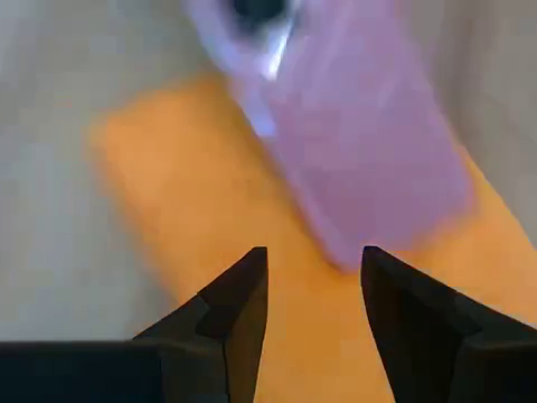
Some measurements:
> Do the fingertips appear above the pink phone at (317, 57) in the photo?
no
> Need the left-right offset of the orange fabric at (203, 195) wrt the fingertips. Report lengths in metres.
0.049 metres left
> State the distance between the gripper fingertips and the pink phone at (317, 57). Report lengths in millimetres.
about 119 millimetres
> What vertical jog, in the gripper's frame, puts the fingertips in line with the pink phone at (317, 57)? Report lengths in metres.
0.060 metres up
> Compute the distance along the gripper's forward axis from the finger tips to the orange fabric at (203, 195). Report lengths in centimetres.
about 6.3 centimetres
